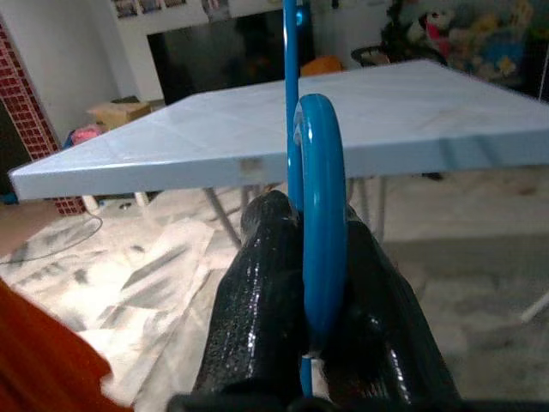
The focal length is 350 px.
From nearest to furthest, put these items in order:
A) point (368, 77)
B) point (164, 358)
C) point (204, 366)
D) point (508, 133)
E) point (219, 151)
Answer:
point (204, 366) < point (508, 133) < point (219, 151) < point (368, 77) < point (164, 358)

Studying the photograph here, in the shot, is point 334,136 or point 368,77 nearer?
point 334,136

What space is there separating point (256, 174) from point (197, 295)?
1.026 m

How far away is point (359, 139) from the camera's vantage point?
16.26 inches

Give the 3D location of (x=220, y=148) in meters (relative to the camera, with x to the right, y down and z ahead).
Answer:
(-0.075, -0.073, 0.479)

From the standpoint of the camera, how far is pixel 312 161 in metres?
0.063

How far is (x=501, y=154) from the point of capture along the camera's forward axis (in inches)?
15.15

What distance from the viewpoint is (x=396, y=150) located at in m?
0.402

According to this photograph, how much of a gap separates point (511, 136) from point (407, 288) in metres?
0.397

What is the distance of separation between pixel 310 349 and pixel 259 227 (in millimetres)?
25

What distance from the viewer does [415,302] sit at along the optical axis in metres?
0.064

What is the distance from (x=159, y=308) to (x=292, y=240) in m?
1.382

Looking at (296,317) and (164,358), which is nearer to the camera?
(296,317)

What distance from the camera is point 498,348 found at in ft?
3.097

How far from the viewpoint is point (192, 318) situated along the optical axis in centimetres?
124.1

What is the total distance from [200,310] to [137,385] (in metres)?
0.317

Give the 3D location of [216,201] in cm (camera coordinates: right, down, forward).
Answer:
(-13.8, -0.2, 83.6)

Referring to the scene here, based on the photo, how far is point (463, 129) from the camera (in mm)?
389

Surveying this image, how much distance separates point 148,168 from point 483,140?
16.17 inches

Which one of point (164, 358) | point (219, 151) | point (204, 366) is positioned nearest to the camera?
point (204, 366)

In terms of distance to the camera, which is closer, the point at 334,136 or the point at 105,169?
the point at 334,136

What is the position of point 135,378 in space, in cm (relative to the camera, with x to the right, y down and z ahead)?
(-41.9, 53.4, 105.1)

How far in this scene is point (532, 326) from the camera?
3.248 ft
